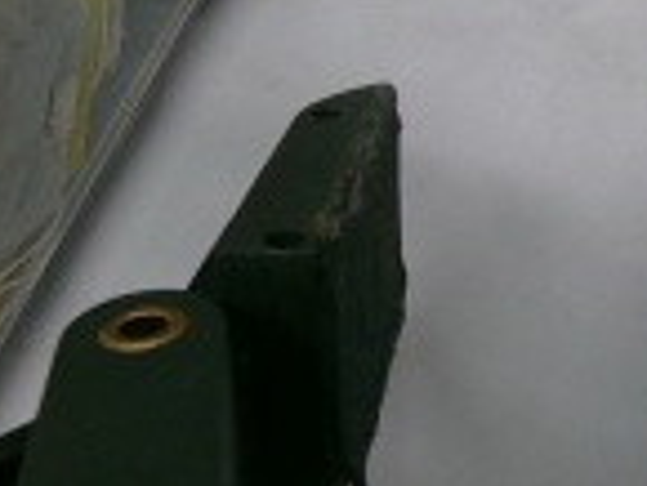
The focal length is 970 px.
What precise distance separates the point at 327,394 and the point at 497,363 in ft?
0.14

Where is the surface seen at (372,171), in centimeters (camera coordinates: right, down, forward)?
(0.5, -0.6, 8.6)

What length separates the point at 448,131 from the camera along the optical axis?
0.425 feet

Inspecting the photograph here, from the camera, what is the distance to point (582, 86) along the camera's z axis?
129mm

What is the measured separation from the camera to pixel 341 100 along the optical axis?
3.75 inches

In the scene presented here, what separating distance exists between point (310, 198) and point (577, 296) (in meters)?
0.05

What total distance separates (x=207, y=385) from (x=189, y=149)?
0.242 ft

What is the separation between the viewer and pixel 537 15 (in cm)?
13.6

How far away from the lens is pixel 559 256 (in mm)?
118

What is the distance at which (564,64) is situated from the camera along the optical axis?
132mm

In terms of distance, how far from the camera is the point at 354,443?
0.08 metres

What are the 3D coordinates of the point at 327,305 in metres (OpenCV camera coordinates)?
(0.001, 0.004, 0.073)

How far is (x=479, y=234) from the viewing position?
122 mm

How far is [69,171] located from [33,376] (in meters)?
0.02

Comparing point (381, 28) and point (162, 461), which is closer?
point (162, 461)

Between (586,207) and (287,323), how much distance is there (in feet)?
0.20

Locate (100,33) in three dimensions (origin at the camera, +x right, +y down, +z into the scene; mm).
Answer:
(-26, -25, 120)

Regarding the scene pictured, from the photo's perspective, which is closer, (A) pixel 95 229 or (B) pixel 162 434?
(B) pixel 162 434

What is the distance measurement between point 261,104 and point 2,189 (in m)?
0.04

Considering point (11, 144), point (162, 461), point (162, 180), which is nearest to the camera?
point (162, 461)

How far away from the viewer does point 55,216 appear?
126 millimetres

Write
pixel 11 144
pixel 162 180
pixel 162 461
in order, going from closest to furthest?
pixel 162 461, pixel 11 144, pixel 162 180
